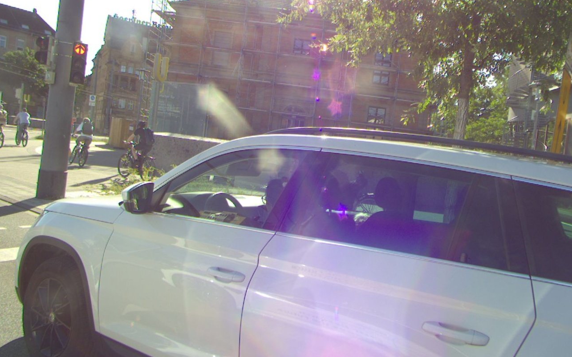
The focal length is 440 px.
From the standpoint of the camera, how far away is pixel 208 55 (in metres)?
33.8

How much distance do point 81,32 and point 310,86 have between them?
2295 cm

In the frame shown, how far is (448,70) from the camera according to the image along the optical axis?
5.39 m

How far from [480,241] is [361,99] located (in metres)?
30.8

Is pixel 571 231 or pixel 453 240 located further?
pixel 453 240

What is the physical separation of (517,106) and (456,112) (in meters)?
27.9

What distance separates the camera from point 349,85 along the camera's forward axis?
3252 centimetres

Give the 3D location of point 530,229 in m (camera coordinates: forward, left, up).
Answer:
(1.52, -0.88, -0.18)

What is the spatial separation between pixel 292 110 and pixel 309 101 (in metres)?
6.47

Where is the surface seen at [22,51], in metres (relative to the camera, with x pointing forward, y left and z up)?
(80.74, 46.06, 21.55)

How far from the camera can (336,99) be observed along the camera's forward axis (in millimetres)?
32127

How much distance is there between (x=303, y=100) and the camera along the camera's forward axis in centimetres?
3232

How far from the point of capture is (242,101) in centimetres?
3364

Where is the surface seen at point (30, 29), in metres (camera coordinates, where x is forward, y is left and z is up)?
(81.38, 45.28, 25.64)

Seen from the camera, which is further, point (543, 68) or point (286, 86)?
point (286, 86)

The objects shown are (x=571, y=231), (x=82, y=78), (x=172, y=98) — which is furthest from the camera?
(x=172, y=98)

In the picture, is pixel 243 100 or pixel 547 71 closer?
pixel 547 71

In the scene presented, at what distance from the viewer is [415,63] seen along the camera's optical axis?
471 cm

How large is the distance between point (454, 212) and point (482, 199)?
0.14 meters

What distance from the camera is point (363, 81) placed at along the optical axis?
32623 millimetres

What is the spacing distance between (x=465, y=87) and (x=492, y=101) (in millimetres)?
735

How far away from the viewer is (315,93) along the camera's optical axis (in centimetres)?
3202

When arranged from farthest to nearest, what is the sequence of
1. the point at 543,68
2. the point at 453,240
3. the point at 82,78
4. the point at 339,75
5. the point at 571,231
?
the point at 339,75
the point at 82,78
the point at 543,68
the point at 453,240
the point at 571,231
